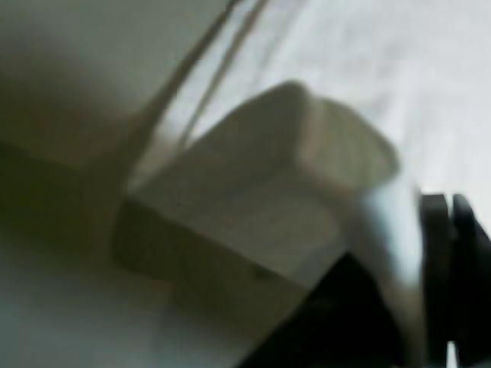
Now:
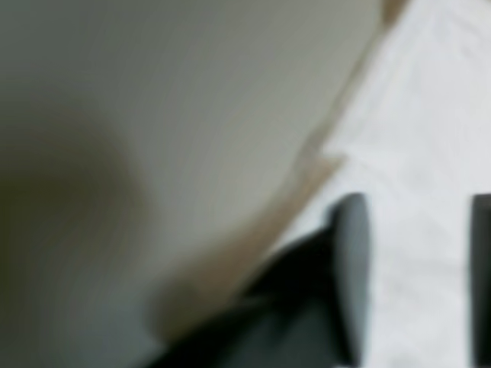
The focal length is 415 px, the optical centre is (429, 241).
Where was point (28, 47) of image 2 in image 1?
out of view
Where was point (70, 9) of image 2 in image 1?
out of view
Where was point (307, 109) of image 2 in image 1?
out of view
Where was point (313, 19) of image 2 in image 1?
out of view
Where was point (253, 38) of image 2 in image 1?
out of view
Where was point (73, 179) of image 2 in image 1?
out of view
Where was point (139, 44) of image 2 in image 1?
out of view
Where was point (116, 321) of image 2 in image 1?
out of view
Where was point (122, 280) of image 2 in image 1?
out of view
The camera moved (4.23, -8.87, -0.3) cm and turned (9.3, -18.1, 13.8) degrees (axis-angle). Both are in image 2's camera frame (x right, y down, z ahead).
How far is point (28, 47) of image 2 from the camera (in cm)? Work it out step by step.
Same point in image 1: out of view, so can't triangulate
Estimated depth ≈ 20.4 cm
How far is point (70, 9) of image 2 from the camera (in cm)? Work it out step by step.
Same point in image 1: out of view, so can't triangulate
Estimated depth ≈ 21.5 cm
